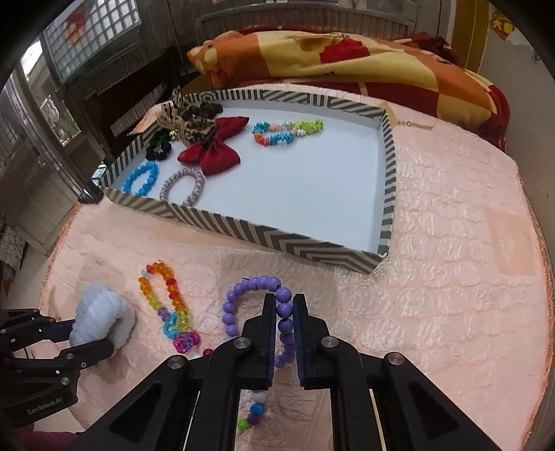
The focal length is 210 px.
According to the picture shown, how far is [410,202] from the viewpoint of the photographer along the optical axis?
191 millimetres

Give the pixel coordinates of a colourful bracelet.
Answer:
(286, 132)

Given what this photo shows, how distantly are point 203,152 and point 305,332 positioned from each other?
0.221 m

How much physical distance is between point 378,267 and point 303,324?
99 mm

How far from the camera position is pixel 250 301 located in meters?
0.158

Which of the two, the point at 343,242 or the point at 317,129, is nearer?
the point at 343,242

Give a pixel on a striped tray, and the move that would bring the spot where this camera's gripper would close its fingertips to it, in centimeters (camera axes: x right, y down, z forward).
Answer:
(389, 194), offset (9.0, -7.9, 3.0)

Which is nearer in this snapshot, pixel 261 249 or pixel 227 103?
pixel 261 249

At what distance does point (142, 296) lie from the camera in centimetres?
16.3

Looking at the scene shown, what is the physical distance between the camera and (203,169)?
21.2 centimetres

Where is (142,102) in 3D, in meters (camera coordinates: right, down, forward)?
(-0.369, -0.383, 0.387)

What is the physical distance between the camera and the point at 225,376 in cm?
6.2

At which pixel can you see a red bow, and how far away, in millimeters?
[213,146], 224 millimeters

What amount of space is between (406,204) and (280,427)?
0.230 metres

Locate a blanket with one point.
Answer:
[347,62]

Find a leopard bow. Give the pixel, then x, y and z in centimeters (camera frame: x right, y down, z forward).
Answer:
(187,121), at (-13.3, -18.0, 25.2)

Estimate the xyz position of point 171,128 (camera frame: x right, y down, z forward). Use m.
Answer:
(-0.163, -0.176, 0.256)

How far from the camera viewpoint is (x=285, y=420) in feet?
0.377

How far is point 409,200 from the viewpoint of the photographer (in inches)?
7.59

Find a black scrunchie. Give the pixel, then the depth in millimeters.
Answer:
(158, 149), 256 millimeters

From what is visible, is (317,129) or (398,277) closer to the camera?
(398,277)

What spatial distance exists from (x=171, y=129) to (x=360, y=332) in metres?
0.347

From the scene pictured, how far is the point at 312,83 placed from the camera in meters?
0.279
